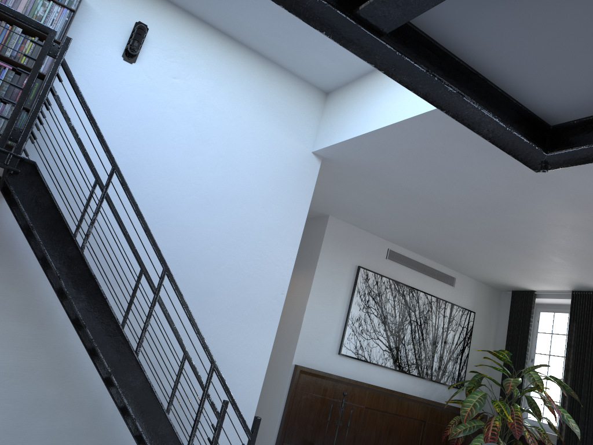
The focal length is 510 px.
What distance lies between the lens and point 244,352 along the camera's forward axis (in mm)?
4653

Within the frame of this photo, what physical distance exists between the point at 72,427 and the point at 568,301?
728 cm

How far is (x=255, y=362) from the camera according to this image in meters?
4.70

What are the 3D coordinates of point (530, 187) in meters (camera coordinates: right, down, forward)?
(2.17, -0.13, 4.75)

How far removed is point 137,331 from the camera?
4179mm

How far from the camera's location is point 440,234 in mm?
6830

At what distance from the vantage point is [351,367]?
722cm

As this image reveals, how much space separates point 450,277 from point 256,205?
4.92 m

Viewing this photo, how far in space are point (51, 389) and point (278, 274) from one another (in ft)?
6.93

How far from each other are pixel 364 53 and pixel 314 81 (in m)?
4.40

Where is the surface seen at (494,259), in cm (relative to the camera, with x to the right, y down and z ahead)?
(281, 82, 730)

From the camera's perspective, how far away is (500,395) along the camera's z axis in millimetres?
8304

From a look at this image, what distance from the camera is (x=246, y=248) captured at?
15.7 ft

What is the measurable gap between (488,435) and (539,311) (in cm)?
292

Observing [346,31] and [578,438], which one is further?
[578,438]

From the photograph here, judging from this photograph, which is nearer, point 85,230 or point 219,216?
point 85,230

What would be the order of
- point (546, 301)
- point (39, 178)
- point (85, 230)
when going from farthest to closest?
point (546, 301) → point (85, 230) → point (39, 178)

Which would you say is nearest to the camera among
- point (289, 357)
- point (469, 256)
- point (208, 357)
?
point (208, 357)

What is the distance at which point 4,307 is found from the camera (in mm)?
3709

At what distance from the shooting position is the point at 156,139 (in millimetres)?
4447

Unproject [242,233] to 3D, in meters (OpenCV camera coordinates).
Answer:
(-0.50, 0.29, 4.78)

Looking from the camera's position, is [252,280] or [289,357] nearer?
[252,280]

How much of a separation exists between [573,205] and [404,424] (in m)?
4.39
